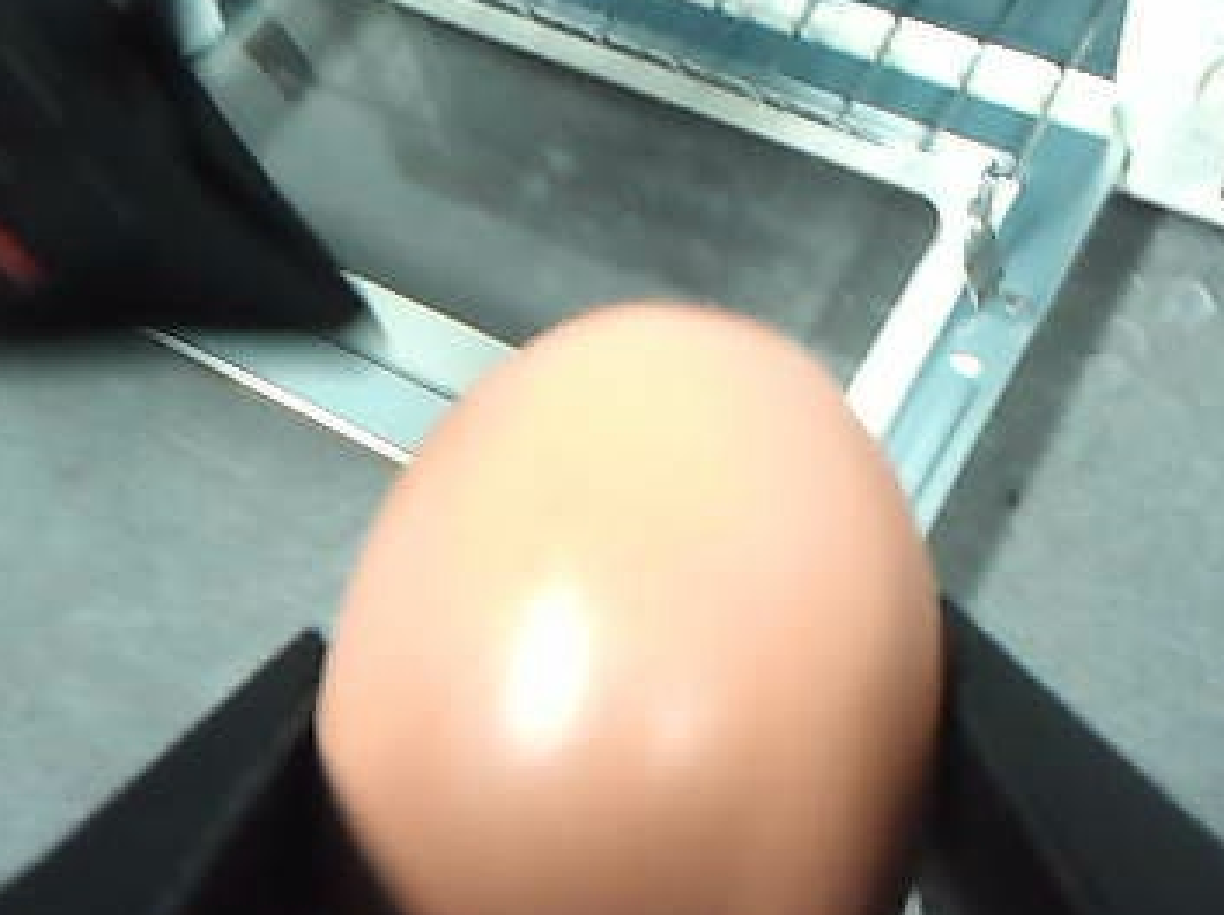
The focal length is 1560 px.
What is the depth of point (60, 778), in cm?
40.3
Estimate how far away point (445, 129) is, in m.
0.497
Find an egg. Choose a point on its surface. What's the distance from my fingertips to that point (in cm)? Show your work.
Where the fingertips would meet: at (629, 664), depth ≈ 12.3 cm
Egg: at (632, 694), depth ≈ 8.8 cm
Forward = object depth − fingertip depth = 8.8 − 12.3 = -3.5 cm
Right of the fingertips ≈ 0.0 cm
Down from the fingertips ≈ -0.7 cm
Distance = √(forward² + right² + down²) = √((-3.5)² + 0.0² + (-0.7)²) = 3.6 cm
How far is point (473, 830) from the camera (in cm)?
8.9
